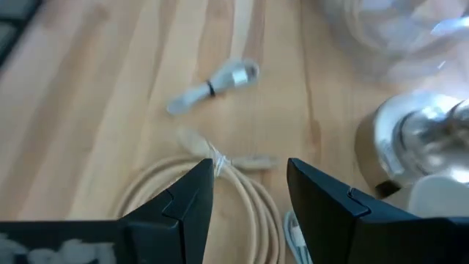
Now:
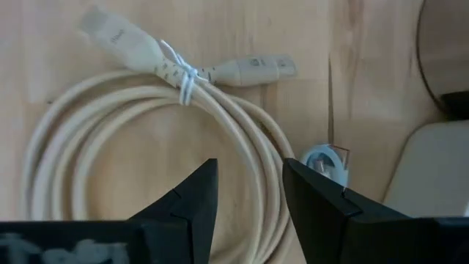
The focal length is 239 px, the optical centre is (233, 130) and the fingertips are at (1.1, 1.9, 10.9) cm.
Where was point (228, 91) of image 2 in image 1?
[241, 173]
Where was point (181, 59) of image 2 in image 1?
[217, 151]
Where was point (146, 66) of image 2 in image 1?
[200, 152]
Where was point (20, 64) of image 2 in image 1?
[134, 149]
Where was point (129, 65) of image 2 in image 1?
[191, 152]
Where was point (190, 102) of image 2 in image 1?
[220, 174]
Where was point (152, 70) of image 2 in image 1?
[203, 155]
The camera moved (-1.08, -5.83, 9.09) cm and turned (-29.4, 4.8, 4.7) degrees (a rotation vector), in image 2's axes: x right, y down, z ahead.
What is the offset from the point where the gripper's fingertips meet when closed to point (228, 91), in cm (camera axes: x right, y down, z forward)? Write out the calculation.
In image 1: (241, 173)
Lens distortion: small
Corrected for the turn = (241, 173) rotated by (29.4, -4.8, -4.7) degrees = (219, 47)
Shift in y = 47 - 91 = -44 px
Pixels from centre = 47 - 130 = -83 px
Depth = (focal length × move down - pixels from centre × move ahead) / shift = (239 × (-5.83) - (-83) × 9.09) / (-44) = (-1393.37 - (-754.47)) / (-44) = -638.9 / (-44) = 14.5 cm
Right of the camera = (x - centre x) × depth / focal length = (228 - 233) × 14.5 / 239 = -0.3 cm
Down from the camera = (y - centre y) × depth / focal length = (91 - 130) × 14.5 / 239 = -2.4 cm
Offset = (right, down, depth) - fingertips = (-0.3, -2.4, 14.5) - (1.1, 1.9, 10.9) = (-1.4, -4.3, 3.6) cm
Between the fingers? no
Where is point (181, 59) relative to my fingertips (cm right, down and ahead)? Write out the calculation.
In image 1: (217, 151)
Lens distortion: small
Corrected for the turn = (217, 151) rotated by (29.4, -4.8, -4.7) degrees = (190, 24)
Shift in y = 24 - 59 = -35 px
Pixels from centre = 24 - 130 = -106 px
Depth = (focal length × move down - pixels from centre × move ahead) / shift = (239 × (-5.83) - (-106) × 9.09) / (-35) = (-1393.37 - (-963.54)) / (-35) = -429.83 / (-35) = 12.3 cm
Right of the camera = (x - centre x) × depth / focal length = (181 - 233) × 12.3 / 239 = -2.7 cm
Down from the camera = (y - centre y) × depth / focal length = (59 - 130) × 12.3 / 239 = -3.7 cm
Offset = (right, down, depth) - fingertips = (-2.7, -3.7, 12.3) - (1.1, 1.9, 10.9) = (-3.8, -5.6, 1.4) cm
Between the fingers? no
